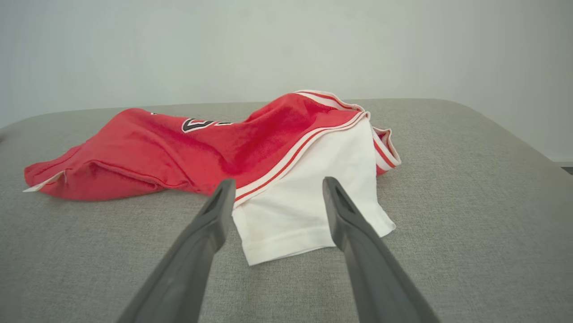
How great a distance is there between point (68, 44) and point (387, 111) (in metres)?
0.81

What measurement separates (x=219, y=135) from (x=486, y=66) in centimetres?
70.5

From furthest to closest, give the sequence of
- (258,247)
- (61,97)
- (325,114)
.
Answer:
(61,97) → (325,114) → (258,247)

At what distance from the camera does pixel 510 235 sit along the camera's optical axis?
185mm

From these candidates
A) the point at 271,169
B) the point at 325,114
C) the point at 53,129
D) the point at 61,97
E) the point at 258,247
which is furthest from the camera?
the point at 61,97

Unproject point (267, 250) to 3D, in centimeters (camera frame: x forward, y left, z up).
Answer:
(17.5, 1.5, -5.8)

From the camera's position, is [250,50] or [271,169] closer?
[271,169]

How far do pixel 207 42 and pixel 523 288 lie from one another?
2.233 ft

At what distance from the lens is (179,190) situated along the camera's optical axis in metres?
0.23

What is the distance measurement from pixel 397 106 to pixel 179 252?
0.44m

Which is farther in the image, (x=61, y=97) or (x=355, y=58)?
(x=61, y=97)

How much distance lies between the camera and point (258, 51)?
54.2 cm

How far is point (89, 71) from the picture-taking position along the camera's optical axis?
22.81 inches

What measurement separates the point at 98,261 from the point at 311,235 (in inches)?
7.38

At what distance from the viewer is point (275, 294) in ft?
0.54

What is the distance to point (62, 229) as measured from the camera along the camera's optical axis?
0.679 ft

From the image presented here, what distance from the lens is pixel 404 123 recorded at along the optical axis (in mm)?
341

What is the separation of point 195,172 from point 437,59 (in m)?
0.64

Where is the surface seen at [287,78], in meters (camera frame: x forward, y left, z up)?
(0.577, -0.002, 0.265)

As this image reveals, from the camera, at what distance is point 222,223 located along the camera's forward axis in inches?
3.44

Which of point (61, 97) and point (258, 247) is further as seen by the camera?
point (61, 97)

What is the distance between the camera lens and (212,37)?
0.53 m

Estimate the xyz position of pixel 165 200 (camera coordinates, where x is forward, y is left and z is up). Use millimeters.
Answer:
(225, 125, -23)
